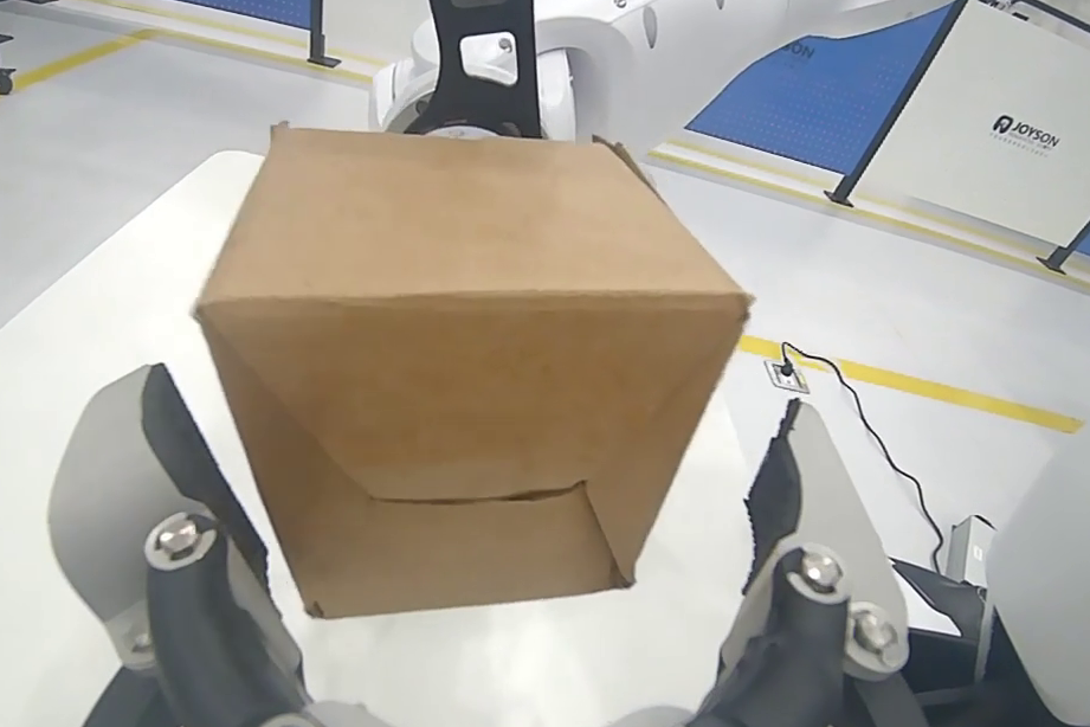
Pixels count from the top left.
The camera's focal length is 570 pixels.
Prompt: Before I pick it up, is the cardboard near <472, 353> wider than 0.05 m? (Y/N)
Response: Y

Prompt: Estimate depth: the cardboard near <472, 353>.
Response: Depth: 0.09 m.

